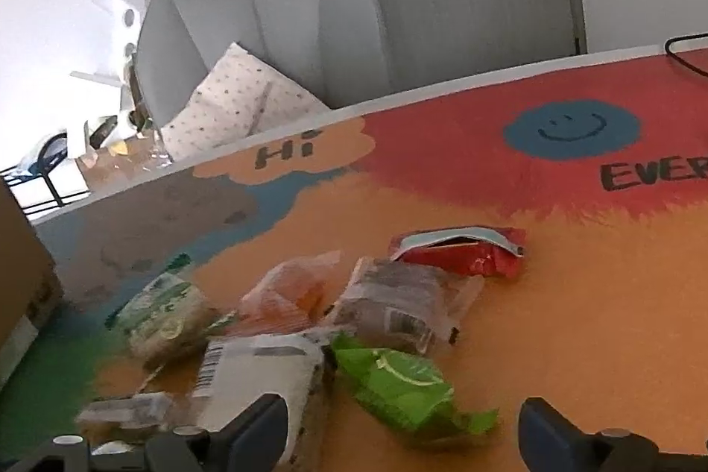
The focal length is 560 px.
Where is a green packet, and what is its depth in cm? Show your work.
Location: (399, 385)
Edge pixels: (383, 425), (431, 361)
Apparent span = √((431 − 383)² + (425 − 361)²) = 80 px
Physical span ≈ 2.7 cm
Depth = focal length × physical span / apparent span = 560 × 2.7 / 80 = 18.9 cm
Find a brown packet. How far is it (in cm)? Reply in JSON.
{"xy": [399, 303], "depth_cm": 22.5}
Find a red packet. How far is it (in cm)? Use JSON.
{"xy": [459, 250], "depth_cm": 25.2}
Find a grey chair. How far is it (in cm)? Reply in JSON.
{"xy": [265, 27], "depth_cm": 95.0}
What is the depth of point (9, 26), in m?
1.537
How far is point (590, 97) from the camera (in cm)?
39.0
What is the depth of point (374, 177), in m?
0.364
